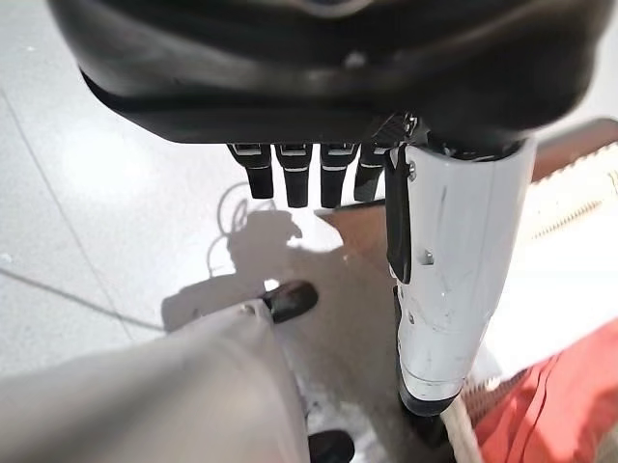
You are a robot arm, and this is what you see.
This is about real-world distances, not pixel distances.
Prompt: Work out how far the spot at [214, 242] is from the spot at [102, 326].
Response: Somewhere around 0.223 m.

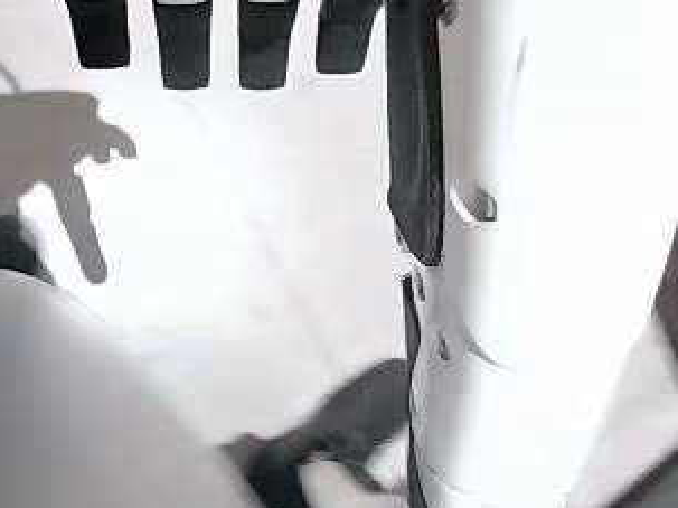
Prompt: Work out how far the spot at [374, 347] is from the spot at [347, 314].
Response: Somewhere around 0.043 m.

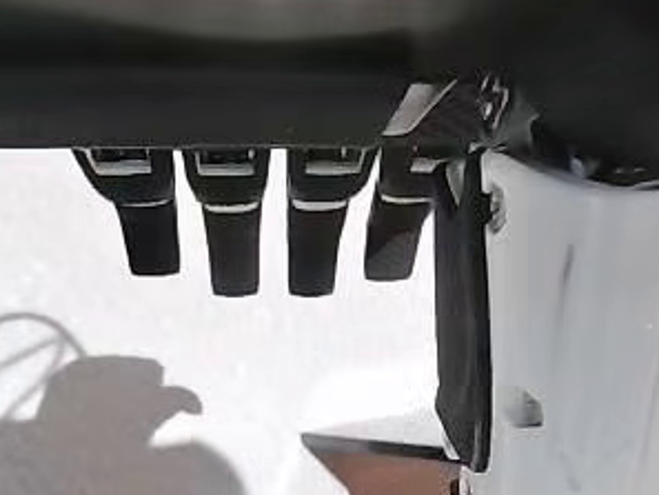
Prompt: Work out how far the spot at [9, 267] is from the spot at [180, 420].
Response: Somewhere around 0.173 m.

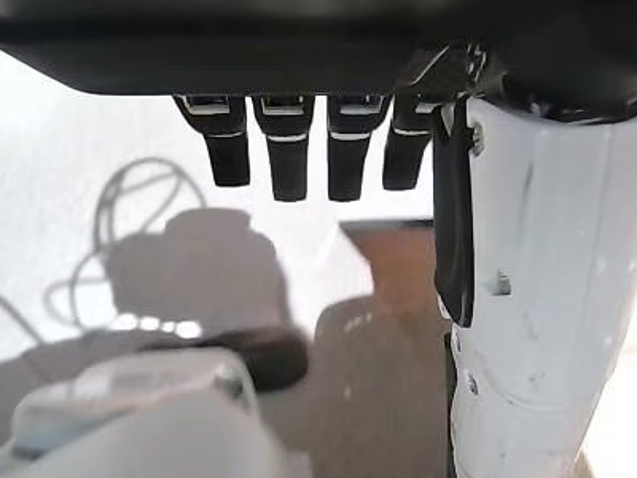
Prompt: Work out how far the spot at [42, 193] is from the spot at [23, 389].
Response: Somewhere around 0.183 m.

